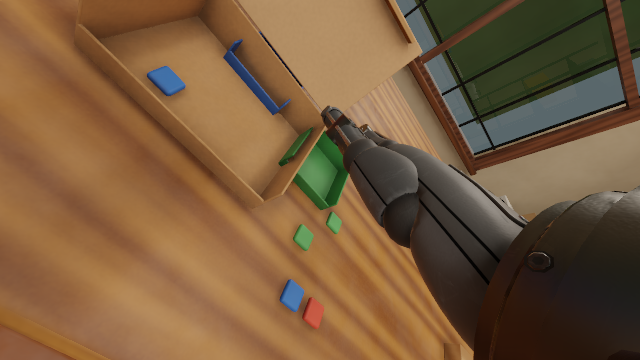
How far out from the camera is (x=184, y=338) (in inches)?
7.97

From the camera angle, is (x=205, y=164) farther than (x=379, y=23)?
No

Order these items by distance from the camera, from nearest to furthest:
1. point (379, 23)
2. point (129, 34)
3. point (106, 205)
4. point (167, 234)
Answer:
point (106, 205) → point (167, 234) → point (129, 34) → point (379, 23)

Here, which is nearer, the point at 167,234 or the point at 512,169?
the point at 167,234

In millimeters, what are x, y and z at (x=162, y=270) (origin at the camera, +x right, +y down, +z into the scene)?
(-134, 77, 207)

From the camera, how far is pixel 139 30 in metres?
0.258

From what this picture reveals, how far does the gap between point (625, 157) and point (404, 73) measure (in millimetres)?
1635

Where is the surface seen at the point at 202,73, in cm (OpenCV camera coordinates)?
(-14.4, -13.1, 29.8)

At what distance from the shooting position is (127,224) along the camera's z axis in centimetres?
20.0

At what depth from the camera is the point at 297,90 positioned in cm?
34.4

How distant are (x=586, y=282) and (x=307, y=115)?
1.161 ft

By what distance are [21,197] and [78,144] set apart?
51mm

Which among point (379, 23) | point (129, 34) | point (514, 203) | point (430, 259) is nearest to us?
point (430, 259)

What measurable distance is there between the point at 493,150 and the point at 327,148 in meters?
2.146

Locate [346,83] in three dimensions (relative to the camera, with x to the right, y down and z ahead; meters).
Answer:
(0.037, -0.133, 0.336)

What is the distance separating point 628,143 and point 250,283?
2583mm

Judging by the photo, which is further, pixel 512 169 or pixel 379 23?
pixel 512 169

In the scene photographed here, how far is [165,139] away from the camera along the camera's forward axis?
0.800 ft

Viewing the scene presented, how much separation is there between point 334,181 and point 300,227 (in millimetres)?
121

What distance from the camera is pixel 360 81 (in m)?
0.333

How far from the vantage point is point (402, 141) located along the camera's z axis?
761 mm

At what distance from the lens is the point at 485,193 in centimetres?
7.2

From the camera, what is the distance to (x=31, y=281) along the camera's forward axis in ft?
0.509
